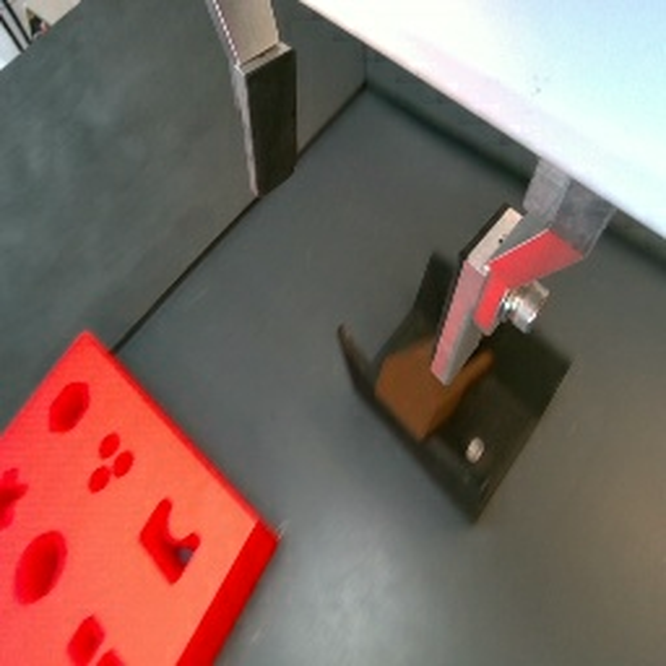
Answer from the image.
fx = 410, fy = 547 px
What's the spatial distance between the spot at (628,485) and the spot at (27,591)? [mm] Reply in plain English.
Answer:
Roughly 428 millimetres.
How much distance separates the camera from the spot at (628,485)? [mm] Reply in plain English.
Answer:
Its depth is about 272 millimetres.
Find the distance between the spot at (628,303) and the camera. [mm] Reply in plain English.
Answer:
320 millimetres, roughly.
